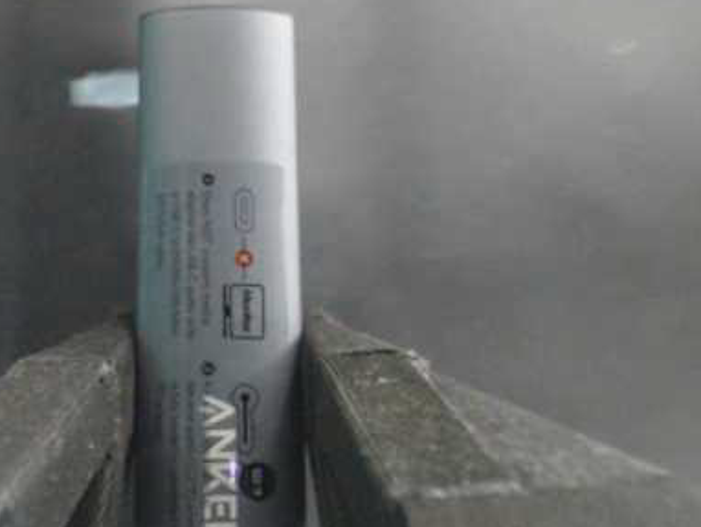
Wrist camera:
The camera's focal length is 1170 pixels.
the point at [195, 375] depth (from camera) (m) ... 0.147
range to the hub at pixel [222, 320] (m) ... 0.148
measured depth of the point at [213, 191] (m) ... 0.151
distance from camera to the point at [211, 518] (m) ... 0.144
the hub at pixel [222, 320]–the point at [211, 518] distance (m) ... 0.025
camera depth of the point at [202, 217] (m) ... 0.150
